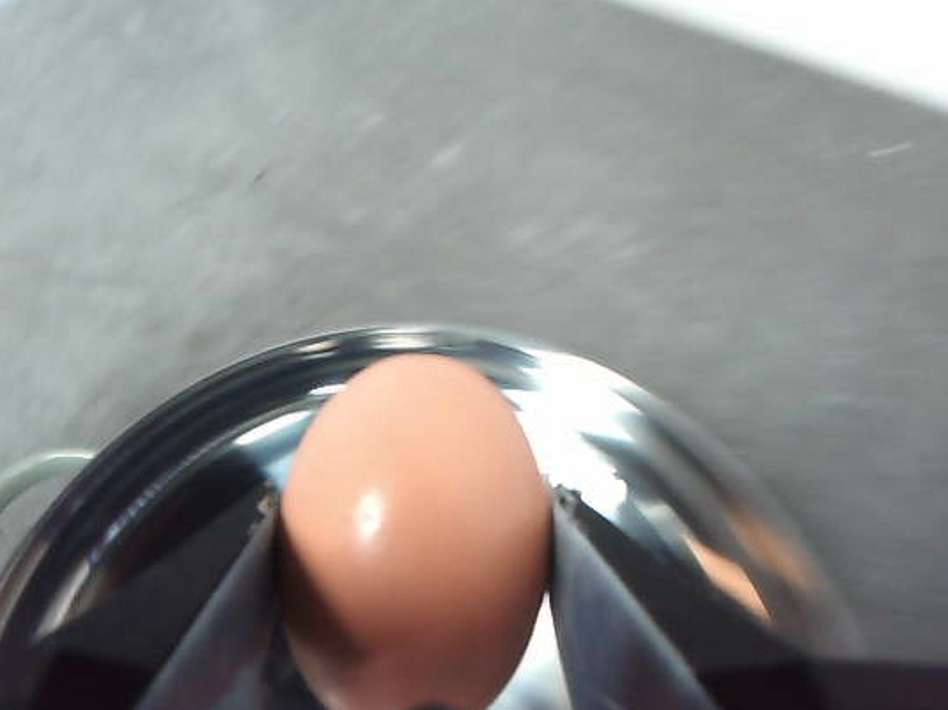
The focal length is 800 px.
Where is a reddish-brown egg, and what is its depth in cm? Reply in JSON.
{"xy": [413, 521], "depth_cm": 10.6}
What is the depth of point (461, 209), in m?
0.467
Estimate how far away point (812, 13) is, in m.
0.487
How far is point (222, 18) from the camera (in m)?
0.600
